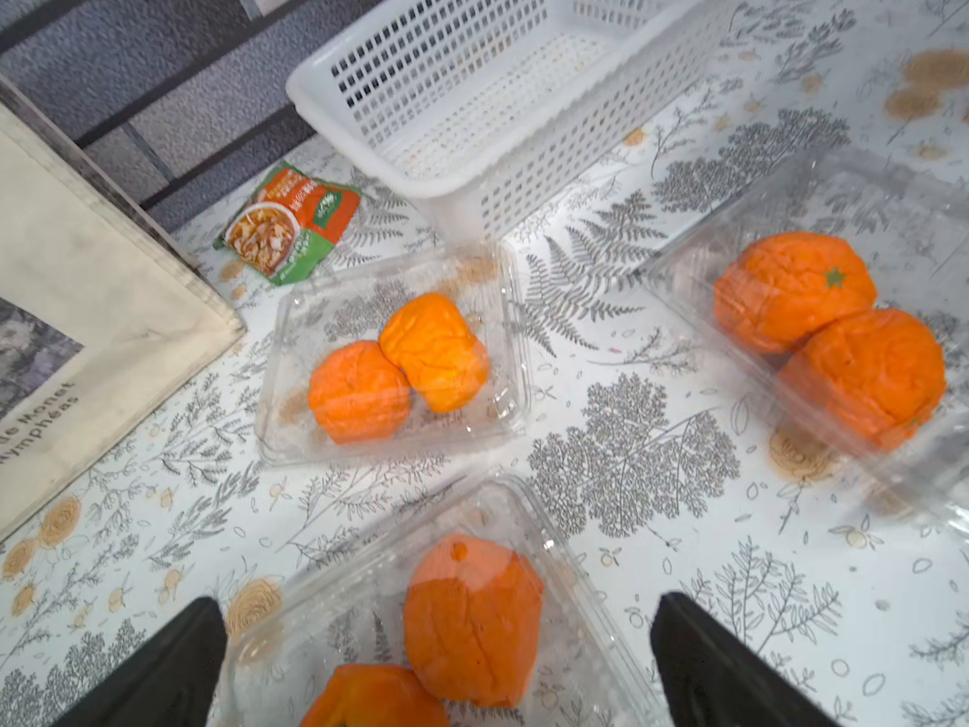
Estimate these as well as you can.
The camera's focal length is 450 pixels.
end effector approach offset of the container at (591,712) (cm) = 5.5
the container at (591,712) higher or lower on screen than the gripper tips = lower
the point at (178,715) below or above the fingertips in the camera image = below
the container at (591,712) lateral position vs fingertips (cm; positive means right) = +7.5
